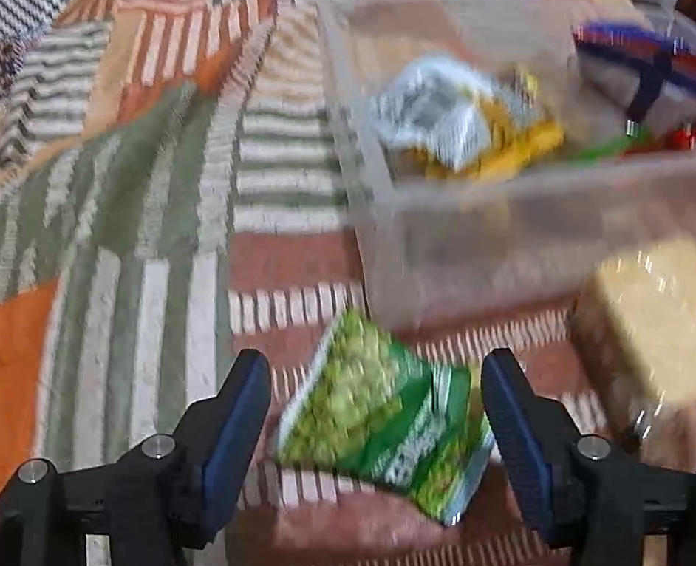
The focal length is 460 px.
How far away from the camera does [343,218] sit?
0.211 meters

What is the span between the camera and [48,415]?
0.137 m

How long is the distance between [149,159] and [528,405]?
0.212 m

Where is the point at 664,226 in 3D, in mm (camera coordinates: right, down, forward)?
(123, -20, 146)

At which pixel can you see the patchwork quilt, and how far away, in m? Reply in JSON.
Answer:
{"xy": [97, 179], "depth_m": 0.198}

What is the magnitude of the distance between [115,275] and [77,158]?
4.41 inches

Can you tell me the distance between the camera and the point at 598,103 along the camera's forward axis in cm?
17.0

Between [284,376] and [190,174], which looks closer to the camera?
[284,376]

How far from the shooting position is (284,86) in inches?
11.09

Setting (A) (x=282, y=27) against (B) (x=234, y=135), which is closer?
(B) (x=234, y=135)

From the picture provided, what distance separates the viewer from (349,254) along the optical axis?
199 mm

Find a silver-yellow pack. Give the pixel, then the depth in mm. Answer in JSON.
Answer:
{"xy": [452, 120], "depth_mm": 148}

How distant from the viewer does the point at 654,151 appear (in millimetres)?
189

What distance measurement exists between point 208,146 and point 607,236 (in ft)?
0.657

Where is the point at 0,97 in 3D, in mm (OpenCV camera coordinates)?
(-580, -283, 536)

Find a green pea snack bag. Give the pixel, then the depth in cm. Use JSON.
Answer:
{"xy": [386, 416], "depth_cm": 13.6}

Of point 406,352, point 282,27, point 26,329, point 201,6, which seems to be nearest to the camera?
point 406,352

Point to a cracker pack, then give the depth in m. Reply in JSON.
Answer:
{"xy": [674, 327], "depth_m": 0.122}

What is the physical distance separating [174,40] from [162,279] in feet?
1.186

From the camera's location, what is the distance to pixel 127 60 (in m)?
0.390

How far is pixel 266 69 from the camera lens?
0.299 metres

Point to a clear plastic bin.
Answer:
(563, 239)
